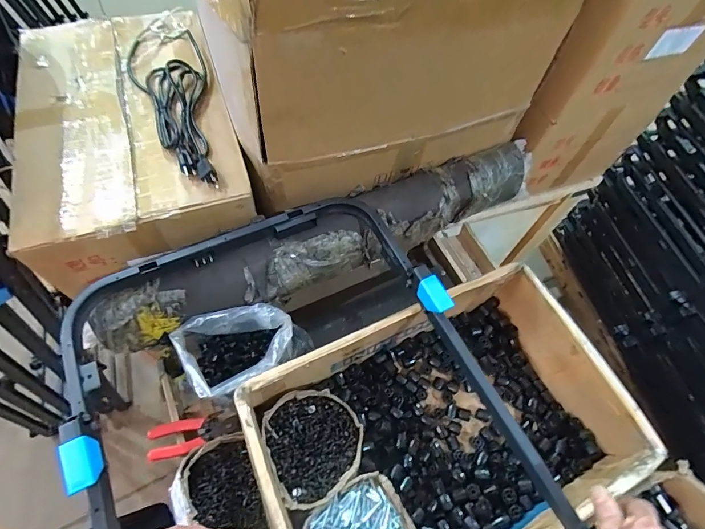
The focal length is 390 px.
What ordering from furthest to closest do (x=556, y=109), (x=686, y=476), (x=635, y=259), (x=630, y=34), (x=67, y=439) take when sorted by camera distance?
(x=635, y=259) > (x=556, y=109) > (x=630, y=34) > (x=686, y=476) > (x=67, y=439)

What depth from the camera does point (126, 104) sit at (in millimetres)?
709

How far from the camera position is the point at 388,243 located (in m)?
0.623

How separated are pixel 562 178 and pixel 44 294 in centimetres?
113.1

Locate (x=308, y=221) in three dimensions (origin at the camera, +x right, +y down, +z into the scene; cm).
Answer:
(-7.4, -7.2, 65.4)

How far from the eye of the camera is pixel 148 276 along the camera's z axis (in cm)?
58.8

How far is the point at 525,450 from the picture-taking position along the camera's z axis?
1.736ft

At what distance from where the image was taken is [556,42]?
61.7cm

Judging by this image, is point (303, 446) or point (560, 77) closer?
point (303, 446)

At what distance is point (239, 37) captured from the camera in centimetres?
46.9

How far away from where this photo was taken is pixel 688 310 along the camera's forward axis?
1.092 m

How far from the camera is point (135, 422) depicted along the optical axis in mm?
1286

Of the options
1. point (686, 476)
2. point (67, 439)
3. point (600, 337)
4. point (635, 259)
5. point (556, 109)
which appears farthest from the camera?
point (600, 337)

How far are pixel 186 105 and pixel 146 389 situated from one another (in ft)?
3.397

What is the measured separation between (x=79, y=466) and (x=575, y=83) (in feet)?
2.983

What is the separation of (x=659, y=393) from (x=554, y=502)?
1046 mm

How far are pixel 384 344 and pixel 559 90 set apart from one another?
1.814 feet

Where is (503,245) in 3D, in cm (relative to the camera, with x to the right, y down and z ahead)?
(49.0, -6.0, 126.6)

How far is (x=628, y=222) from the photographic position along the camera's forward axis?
1.298 m

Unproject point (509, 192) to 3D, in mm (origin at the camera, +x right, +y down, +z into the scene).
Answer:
(331, -151, 821)

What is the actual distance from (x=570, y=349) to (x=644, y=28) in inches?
20.68
